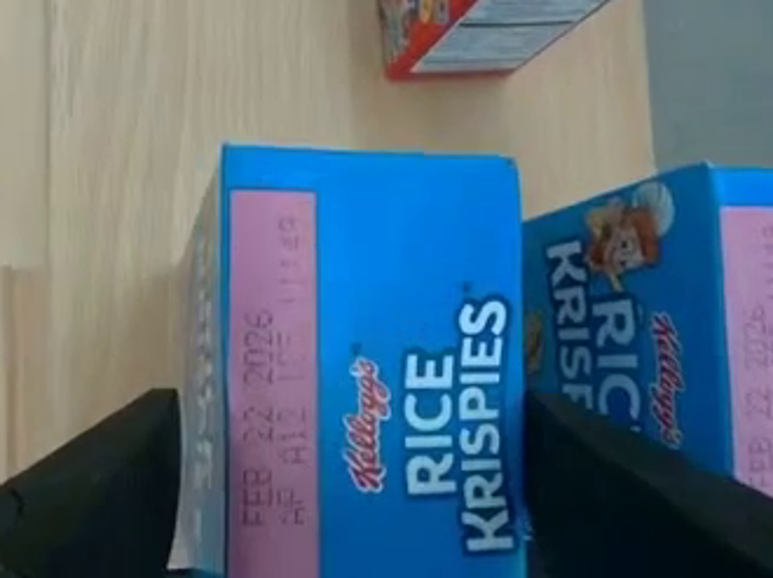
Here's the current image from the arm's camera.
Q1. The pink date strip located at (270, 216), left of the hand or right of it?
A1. Left

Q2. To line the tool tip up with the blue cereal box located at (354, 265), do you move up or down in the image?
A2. Up

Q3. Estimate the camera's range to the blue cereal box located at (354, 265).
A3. About 10.0 cm

